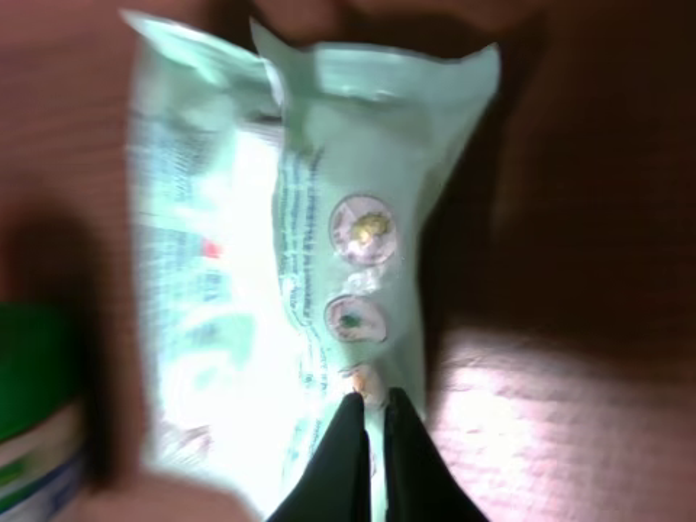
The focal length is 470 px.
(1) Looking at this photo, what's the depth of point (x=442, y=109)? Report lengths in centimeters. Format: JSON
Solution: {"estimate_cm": 9.6}
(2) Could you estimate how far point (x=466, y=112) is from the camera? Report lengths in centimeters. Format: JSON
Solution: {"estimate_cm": 9.6}
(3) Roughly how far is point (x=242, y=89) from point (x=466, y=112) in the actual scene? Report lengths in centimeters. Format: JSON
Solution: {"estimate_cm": 5.1}
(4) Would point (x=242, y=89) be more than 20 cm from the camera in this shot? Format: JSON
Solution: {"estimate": false}
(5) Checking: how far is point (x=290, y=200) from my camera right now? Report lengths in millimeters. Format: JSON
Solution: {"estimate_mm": 91}
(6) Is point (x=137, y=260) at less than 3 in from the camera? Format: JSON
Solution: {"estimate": false}
